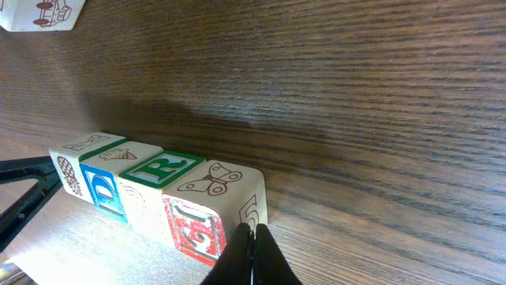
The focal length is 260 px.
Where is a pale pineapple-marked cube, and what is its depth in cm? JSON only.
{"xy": [77, 150], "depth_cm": 13.5}
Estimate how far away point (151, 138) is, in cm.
14.1
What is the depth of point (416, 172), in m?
0.08
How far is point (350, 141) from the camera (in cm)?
8.5
